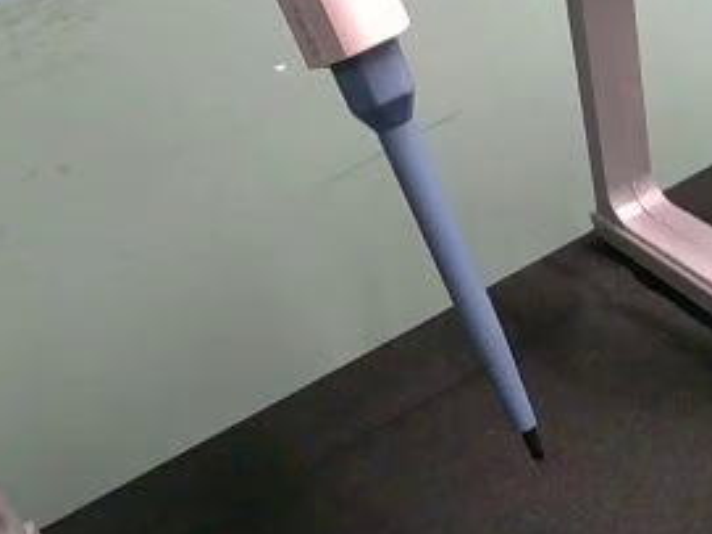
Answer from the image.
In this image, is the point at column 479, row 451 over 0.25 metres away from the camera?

Yes.

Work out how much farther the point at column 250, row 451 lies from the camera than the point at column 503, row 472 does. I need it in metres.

With the point at column 503, row 472 set to zero depth, the point at column 250, row 451 sits at 0.058 metres.

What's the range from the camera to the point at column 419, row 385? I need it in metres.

Seen from the camera, the point at column 419, row 385 lies at a depth of 0.403 metres.

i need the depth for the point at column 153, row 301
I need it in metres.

The camera is separated from the point at column 153, row 301 by 0.713 metres.

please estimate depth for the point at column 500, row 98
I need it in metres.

The camera is separated from the point at column 500, row 98 by 0.760 metres.

